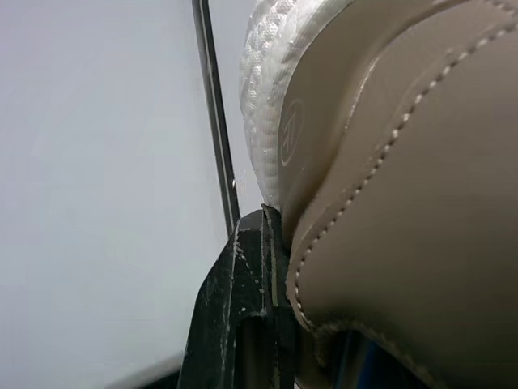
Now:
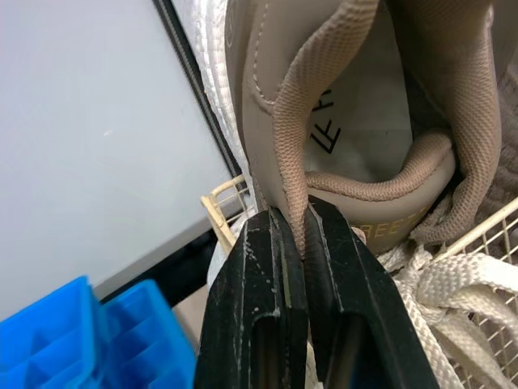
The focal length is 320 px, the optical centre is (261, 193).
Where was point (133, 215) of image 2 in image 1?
[150, 330]
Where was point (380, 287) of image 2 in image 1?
on the gripper
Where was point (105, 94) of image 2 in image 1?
[161, 218]
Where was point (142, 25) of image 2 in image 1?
[208, 168]
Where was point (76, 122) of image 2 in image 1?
[129, 238]
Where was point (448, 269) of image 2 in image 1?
out of view
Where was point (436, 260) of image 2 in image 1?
out of view
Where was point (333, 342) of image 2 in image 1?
on the gripper
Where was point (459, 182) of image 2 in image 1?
out of view
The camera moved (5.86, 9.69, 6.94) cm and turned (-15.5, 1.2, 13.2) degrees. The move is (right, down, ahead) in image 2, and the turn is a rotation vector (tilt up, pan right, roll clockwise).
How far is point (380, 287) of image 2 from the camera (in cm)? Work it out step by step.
In image 1: it moves with the camera, so can't triangulate
Depth ≈ 6.3 cm
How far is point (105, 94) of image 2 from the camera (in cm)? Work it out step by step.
In image 1: (161, 218)
Lens distortion: small
Corrected for the turn = (161, 218) rotated by (15.5, -1.2, -13.2) degrees = (151, 155)
Shift in y = 155 - 94 = 61 px
Pixels from centre = 155 - 193 = -38 px
Depth = (focal length · move down - pixels from centre · move ahead) / shift = (320 · 9.69 - (-38) · 6.94) / 61 = (3100.8 - (-263.72)) / 61 = 3364.52 / 61 = 55.2 cm
